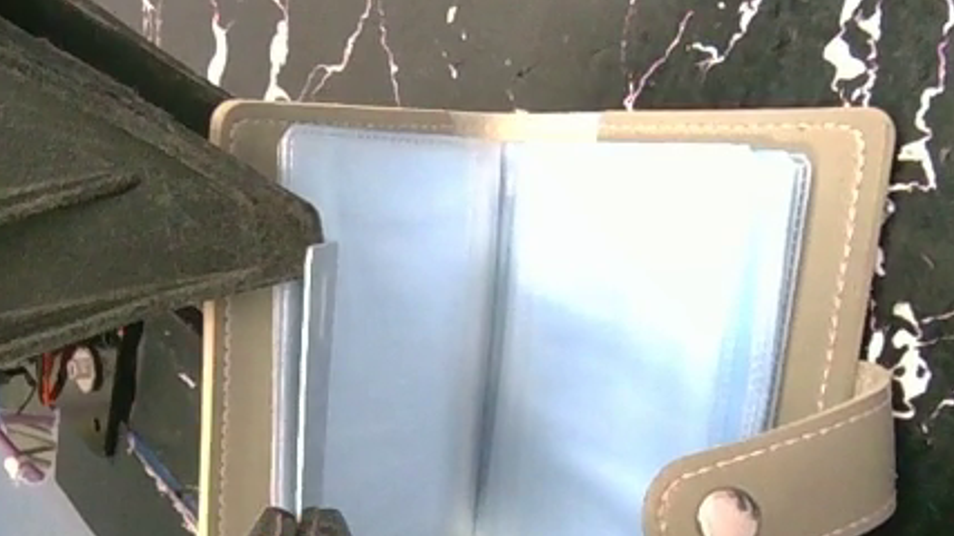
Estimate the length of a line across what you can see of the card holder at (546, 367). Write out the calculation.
Real span: about 12.1 cm
Edge pixels: (203, 381), (882, 389)
Span in the image = sqrt((882 - 203)^2 + (389 - 381)^2) = 679 px
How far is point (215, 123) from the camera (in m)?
0.18
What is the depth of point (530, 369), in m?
0.21
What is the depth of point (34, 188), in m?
0.16
